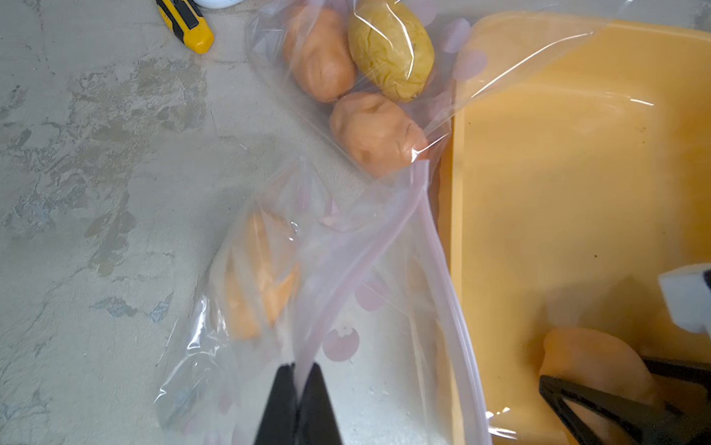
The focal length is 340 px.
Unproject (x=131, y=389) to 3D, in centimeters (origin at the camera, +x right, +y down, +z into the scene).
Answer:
(-19.1, 13.4, 26.7)

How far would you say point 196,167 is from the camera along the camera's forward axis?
0.995ft

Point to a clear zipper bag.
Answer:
(353, 266)

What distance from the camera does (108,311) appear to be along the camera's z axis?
271 mm

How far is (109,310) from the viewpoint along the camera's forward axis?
0.890 ft

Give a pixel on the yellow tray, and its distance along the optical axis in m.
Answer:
[613,137], 0.378 m

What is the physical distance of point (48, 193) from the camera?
0.27 meters

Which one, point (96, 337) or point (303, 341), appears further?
point (96, 337)

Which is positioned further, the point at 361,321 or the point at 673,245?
the point at 673,245

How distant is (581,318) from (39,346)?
1.560 ft

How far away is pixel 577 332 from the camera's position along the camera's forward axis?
0.30 m

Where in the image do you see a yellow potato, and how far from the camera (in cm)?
[391,46], 26.1 cm

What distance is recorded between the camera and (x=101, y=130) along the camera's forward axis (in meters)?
0.29

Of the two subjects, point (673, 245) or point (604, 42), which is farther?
point (673, 245)

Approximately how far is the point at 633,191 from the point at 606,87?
0.325ft

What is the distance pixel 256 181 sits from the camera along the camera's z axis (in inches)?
12.27

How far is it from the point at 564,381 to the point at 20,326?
1.450 ft

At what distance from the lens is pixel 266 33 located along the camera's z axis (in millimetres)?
336

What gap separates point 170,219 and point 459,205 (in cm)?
25.2

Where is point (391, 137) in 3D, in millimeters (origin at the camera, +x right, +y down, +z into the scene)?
(27, -66, 275)
